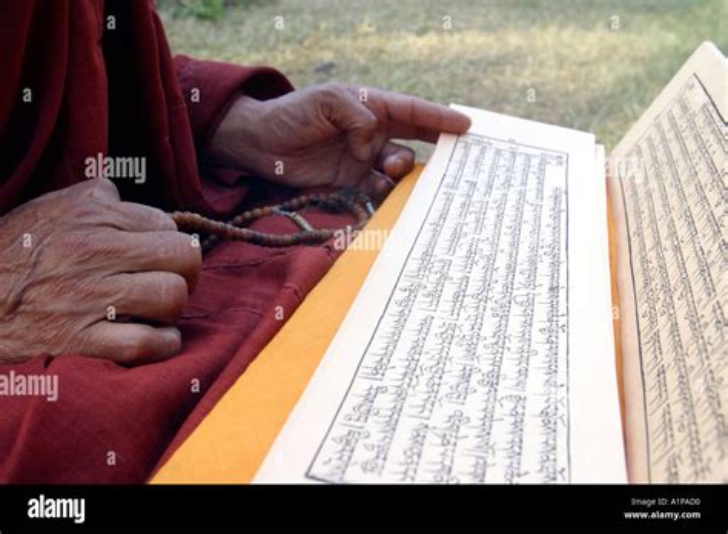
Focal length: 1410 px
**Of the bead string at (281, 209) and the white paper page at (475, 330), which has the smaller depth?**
The closer one is the white paper page.

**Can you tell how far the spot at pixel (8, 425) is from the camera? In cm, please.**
It's roughly 80.3cm from the lens.

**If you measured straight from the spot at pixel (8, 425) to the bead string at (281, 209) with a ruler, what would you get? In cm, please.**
Somewhere around 34.2cm.

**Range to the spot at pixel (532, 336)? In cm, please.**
Approximately 82.6cm.

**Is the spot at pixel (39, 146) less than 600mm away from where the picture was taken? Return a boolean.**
false

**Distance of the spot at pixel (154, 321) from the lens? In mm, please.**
It's 875mm away.

